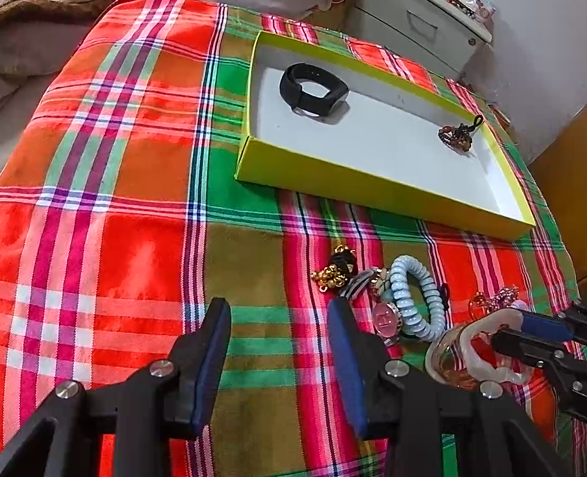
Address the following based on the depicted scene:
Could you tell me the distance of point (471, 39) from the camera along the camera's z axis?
70.0cm

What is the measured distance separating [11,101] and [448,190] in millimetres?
496

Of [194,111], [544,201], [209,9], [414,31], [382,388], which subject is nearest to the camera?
[382,388]

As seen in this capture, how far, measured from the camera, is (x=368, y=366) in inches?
3.29

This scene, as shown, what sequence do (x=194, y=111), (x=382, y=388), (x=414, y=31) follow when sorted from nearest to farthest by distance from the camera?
(x=382, y=388) < (x=194, y=111) < (x=414, y=31)

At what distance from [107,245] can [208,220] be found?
0.055 metres

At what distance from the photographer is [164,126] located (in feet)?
0.618

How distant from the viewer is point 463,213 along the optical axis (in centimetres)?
23.2

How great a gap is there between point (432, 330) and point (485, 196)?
0.198 metres

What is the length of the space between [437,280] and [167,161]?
19.3 centimetres

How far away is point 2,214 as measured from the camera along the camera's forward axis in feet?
0.393

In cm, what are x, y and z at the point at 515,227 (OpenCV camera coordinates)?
(20.7, -0.7, 25.0)

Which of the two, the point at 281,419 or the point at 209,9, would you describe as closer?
the point at 281,419

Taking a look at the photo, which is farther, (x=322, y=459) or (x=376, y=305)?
(x=376, y=305)

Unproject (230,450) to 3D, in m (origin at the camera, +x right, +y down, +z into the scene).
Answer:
(-0.026, 0.093, 0.118)

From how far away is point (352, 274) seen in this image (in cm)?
18.2

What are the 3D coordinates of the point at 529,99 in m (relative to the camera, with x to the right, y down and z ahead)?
(1.055, -0.592, 1.053)

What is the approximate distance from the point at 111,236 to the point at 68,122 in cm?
9.4

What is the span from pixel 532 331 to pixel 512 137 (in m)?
1.310

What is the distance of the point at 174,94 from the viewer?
0.207 m

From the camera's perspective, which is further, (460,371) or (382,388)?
(460,371)

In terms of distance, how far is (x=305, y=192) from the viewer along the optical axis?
0.664 feet

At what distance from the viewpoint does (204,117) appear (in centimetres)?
20.5
